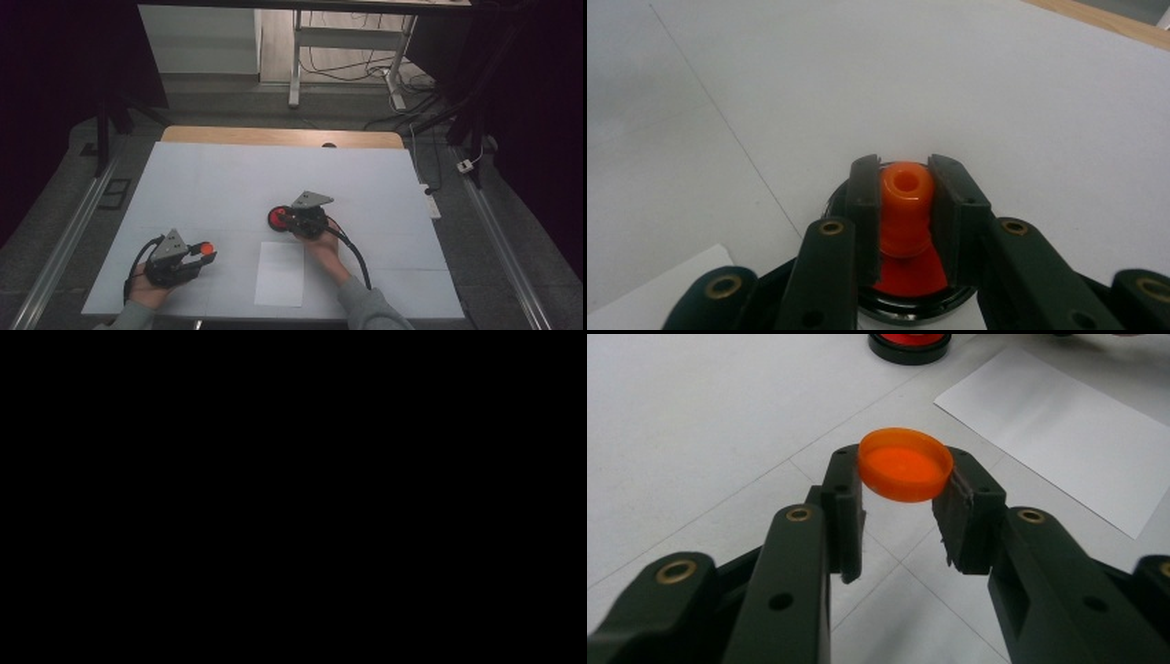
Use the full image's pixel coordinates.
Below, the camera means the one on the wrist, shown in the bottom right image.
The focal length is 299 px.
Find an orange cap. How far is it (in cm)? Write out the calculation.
Location: (905, 463)
Edge pixels: (858, 465), (953, 465)
Apparent span = 953 - 858 = 95 px
Actual span ~ 3.2 cm
Depth = focal length * actual span / apparent span = 299 * 3.2 / 95 = 10.1 cm
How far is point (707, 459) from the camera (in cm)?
17.5
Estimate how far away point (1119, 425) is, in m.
0.205
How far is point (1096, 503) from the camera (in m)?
0.169
